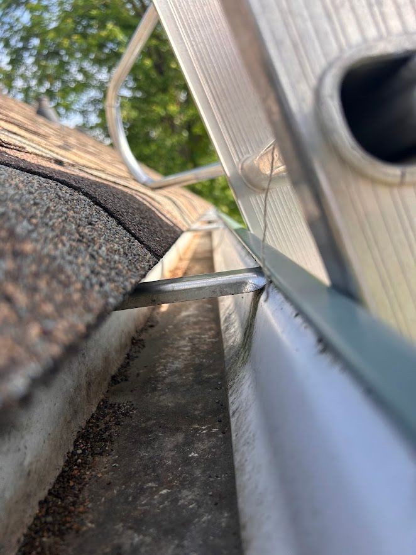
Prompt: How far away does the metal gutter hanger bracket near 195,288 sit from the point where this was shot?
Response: 397 millimeters

